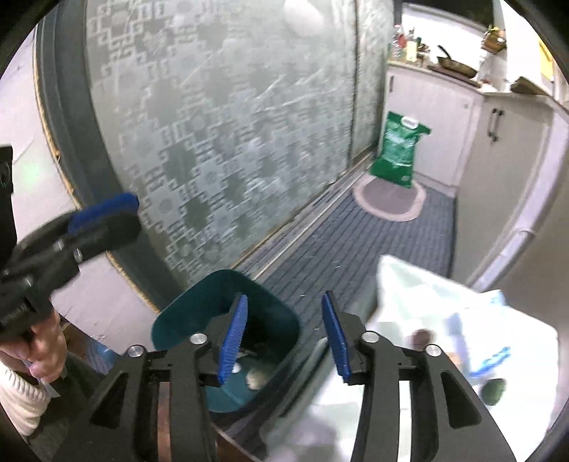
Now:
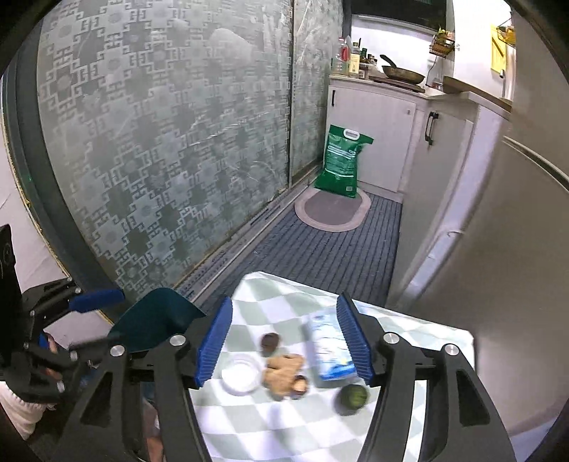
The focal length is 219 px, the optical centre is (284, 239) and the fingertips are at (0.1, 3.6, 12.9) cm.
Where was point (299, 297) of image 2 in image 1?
[439, 286]
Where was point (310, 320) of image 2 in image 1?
[457, 312]
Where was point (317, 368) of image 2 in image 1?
[467, 364]
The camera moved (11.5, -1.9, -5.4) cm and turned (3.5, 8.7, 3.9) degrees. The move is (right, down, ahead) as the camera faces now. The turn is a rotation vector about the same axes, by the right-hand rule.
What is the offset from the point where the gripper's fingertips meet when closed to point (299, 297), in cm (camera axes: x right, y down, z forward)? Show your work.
Same point in image 1: (439, 286)
Lens distortion: too large to triangulate
Depth ≈ 24.3 cm
Right of the camera ≈ 1.7 cm
Down from the camera ≈ 6.6 cm
Offset = (right, down, depth) - fingertips = (1.7, 6.6, 24.3) - (0.1, 3.6, 12.9) = (1.6, 3.0, 11.4) cm
Would the fingertips close on that exact spot? no
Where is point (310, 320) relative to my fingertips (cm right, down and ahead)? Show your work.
Same point in image 1: (457, 312)
Lens distortion: too large to triangulate
Depth ≈ 21.3 cm
Right of the camera ≈ 2.7 cm
Down from the camera ≈ 8.3 cm
Offset = (right, down, depth) - fingertips = (2.7, 8.3, 21.3) - (0.1, 3.6, 12.9) = (2.6, 4.7, 8.4) cm
Would the fingertips close on that exact spot? no
